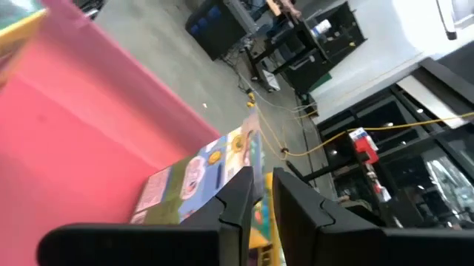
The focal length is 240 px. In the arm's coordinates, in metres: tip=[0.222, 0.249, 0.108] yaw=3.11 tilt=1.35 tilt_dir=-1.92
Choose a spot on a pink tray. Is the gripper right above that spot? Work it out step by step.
Pink tray: pixel (98, 125)
Spot straight below the gripper: (112, 243)
Error right in the image ≈ -0.047 m
Error up in the image ≈ 0.076 m
Image right, in the arm's axes = (cos(yaw), sin(yaw)) = (cos(3.11), sin(3.11)) = (-1.000, 0.032)
Image up, in the arm's axes = (-sin(yaw), cos(yaw)) = (-0.032, -1.000)
Move = error right · image right + error up · image up = -0.047 · (-1.000, 0.032) + 0.076 · (-0.032, -1.000) = (0.045, -0.078) m
Goal = tip + move = (0.222, 0.249) + (0.045, -0.078) = (0.267, 0.171) m
Length of the move = √(0.045² + (-0.078)²) = 0.090 m
Lined up (within 0.02 m)? 0.090 ≥ 0.02, so no
